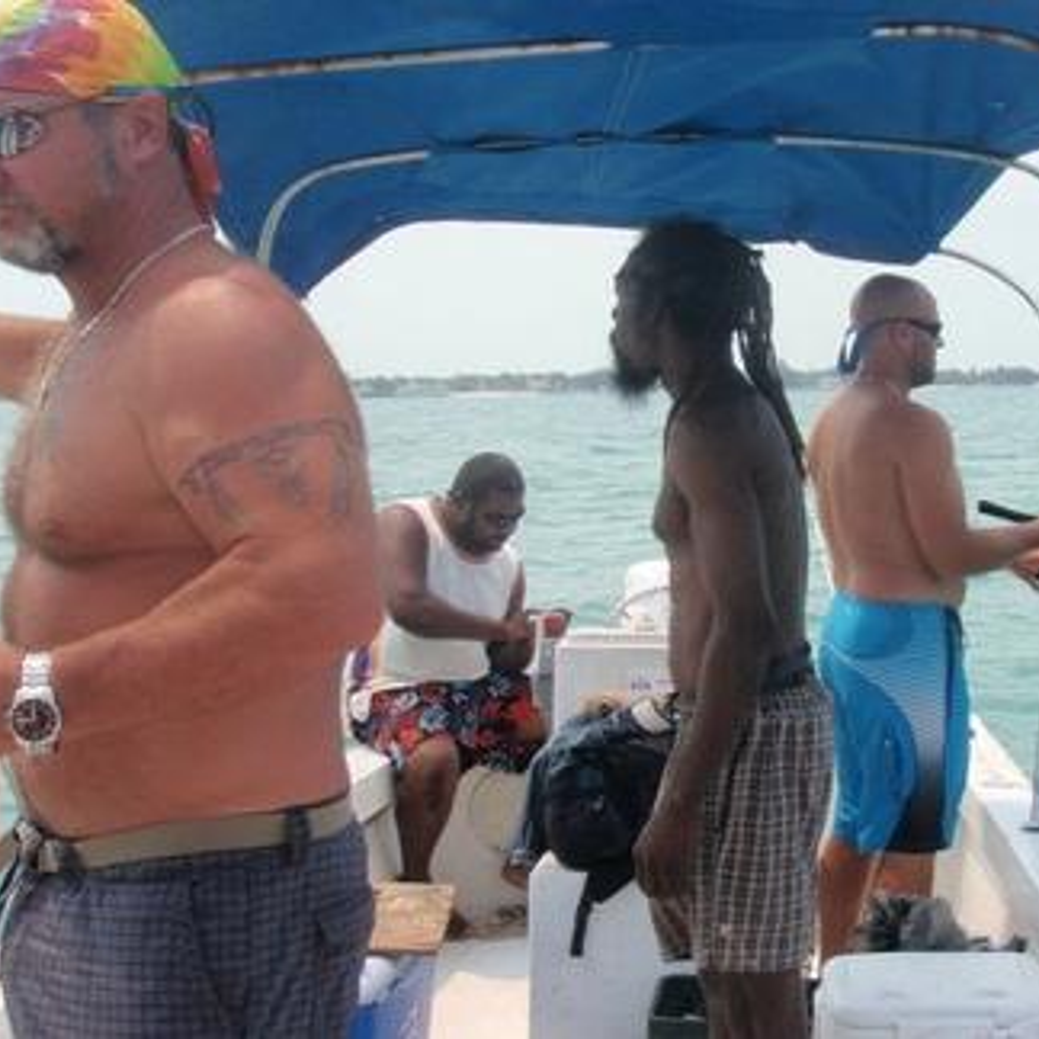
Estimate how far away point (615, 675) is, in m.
4.520
